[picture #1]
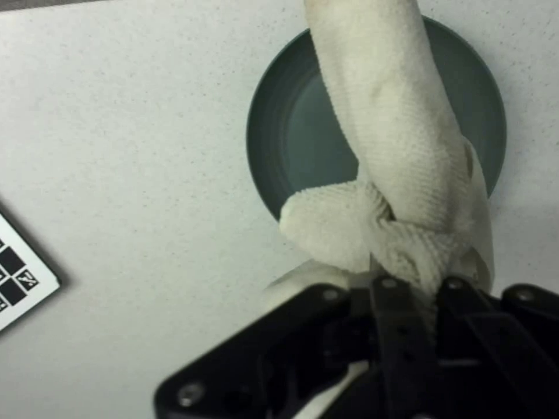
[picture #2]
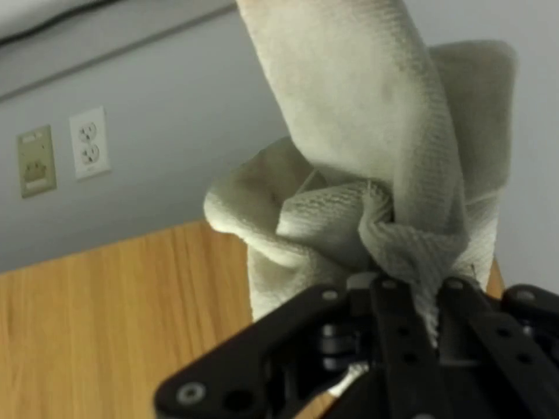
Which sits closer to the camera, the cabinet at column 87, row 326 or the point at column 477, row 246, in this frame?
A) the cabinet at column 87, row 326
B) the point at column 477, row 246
B) the point at column 477, row 246
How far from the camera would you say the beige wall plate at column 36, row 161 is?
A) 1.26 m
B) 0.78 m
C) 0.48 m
B) 0.78 m
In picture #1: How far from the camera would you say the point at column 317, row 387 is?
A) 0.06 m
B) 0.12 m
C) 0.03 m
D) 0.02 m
B) 0.12 m
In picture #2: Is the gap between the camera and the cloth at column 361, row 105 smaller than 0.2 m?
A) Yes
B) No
A) Yes
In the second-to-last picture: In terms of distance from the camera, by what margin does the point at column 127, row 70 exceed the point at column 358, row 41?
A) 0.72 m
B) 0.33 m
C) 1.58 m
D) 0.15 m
B) 0.33 m
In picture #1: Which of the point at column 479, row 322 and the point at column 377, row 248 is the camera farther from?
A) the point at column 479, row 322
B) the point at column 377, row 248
B) the point at column 377, row 248
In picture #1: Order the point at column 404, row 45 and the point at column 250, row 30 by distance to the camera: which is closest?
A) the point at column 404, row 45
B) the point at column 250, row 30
A) the point at column 404, row 45
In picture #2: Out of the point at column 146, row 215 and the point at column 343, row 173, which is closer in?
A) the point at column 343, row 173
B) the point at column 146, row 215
A) the point at column 343, row 173
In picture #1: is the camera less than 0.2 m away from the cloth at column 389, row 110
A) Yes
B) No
A) Yes
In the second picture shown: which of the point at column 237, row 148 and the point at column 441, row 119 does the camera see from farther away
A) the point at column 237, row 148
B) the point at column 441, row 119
A) the point at column 237, row 148
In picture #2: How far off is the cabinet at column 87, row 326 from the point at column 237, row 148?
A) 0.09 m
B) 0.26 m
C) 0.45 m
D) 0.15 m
C) 0.45 m
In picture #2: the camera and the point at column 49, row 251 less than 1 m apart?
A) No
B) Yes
B) Yes
